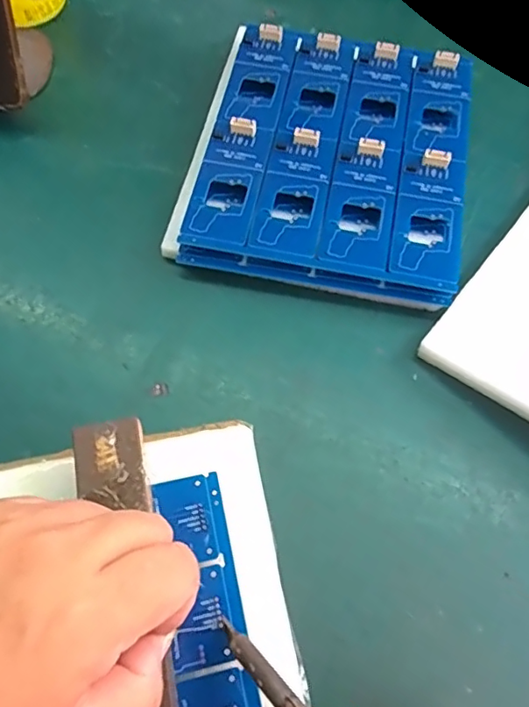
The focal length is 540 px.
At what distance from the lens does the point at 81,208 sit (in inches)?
13.64

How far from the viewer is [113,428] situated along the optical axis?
0.812 feet

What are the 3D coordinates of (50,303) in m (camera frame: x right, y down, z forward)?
(-0.125, -0.030, 0.315)

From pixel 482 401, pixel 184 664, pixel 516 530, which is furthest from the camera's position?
pixel 482 401

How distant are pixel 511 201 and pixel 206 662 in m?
0.322

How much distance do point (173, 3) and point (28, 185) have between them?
0.200 m

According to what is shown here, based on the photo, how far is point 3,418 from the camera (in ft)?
0.965

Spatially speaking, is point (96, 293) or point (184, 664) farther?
point (96, 293)

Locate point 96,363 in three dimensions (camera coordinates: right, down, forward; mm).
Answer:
(-94, 6, 302)

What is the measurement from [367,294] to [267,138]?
119 millimetres

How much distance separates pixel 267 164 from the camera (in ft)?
1.090

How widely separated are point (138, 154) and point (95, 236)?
2.82 inches

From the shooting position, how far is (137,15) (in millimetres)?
416

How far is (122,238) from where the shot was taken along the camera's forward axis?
0.339 m

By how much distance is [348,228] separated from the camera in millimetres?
318

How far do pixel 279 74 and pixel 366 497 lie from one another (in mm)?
280

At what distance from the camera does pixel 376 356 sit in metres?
0.309

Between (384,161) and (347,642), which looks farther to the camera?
(384,161)

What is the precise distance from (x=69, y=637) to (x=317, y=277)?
0.729ft

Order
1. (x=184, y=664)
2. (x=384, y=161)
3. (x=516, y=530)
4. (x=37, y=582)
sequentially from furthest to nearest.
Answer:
(x=384, y=161) → (x=516, y=530) → (x=184, y=664) → (x=37, y=582)

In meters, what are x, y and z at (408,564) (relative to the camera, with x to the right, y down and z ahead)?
(0.071, 0.103, 0.264)

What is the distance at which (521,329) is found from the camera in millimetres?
303

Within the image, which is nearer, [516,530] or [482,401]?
[516,530]
